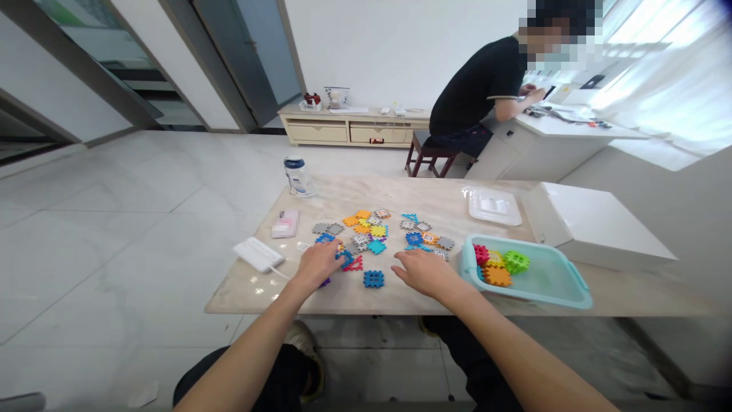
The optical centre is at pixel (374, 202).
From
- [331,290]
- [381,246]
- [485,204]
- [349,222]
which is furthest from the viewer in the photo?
[485,204]

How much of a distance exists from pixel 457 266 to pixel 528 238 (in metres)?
0.325

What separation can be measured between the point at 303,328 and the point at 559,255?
3.113 feet

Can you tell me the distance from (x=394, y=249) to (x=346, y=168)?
4.600ft

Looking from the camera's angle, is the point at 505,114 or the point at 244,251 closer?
the point at 244,251

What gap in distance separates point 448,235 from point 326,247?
41.3 cm

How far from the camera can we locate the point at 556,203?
0.613 meters

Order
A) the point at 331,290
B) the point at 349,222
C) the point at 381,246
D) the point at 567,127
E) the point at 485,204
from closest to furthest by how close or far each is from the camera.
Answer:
the point at 331,290, the point at 381,246, the point at 349,222, the point at 485,204, the point at 567,127

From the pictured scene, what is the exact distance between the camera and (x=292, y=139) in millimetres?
1873

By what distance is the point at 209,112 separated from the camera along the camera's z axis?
73.81 inches

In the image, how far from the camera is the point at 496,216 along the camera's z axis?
710 mm

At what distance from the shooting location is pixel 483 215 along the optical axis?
71.3 centimetres

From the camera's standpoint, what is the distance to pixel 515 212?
73.2cm

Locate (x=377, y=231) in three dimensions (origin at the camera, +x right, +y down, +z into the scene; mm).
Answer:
(9, 132, 622)

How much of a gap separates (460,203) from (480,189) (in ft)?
0.581

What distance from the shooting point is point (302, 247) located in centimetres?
57.1

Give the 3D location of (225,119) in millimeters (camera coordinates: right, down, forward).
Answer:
(-1628, -1202, 1964)

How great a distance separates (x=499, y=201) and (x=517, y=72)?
2.356 feet

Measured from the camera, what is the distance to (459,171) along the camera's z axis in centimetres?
179.6

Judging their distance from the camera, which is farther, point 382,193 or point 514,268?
point 382,193

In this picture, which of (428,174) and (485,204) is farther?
(428,174)

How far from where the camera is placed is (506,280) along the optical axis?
457mm

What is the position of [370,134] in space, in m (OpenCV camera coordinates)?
(-0.046, -0.899, 1.812)
